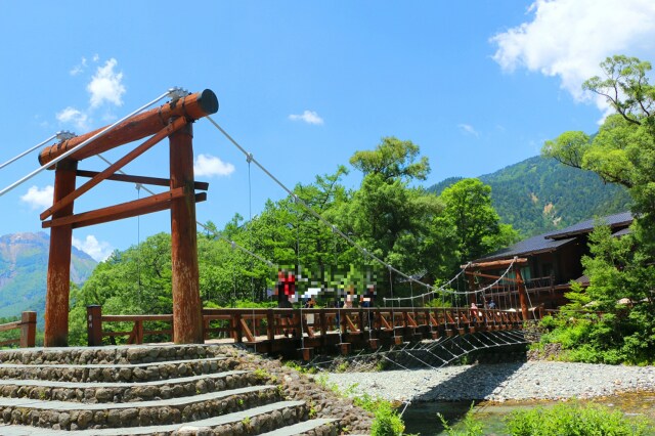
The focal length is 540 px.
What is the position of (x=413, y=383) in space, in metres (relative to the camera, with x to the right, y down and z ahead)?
(3.36, 6.43, 20.83)

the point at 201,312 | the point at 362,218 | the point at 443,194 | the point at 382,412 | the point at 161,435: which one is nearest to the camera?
the point at 161,435

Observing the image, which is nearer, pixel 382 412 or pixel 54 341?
pixel 382 412

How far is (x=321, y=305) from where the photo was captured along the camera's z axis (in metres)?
18.8

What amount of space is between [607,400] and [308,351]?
9.92 meters

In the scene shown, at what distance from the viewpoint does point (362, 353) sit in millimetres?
25344

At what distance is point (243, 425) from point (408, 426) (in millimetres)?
9204

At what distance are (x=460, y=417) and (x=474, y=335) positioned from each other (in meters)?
9.71

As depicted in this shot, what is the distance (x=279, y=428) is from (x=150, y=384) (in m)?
1.57

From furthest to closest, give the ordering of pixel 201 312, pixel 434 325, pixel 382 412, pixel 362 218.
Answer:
pixel 362 218, pixel 434 325, pixel 201 312, pixel 382 412

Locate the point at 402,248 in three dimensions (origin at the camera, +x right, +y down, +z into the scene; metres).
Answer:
(3.56, 1.43, 25.33)

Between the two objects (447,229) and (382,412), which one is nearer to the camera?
(382,412)

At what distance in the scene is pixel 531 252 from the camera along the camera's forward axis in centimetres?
2877

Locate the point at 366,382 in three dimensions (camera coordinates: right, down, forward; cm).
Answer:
(156, 651, 2123)

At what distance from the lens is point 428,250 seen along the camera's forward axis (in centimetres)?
2630

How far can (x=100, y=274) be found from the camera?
3152cm

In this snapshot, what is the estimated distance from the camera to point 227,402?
616 centimetres

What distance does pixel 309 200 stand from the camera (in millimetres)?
30375

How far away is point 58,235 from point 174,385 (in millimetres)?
4463

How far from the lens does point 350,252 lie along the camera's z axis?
87.0 ft

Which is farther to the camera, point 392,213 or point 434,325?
point 392,213

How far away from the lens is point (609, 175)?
21359mm

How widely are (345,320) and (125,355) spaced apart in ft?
17.9
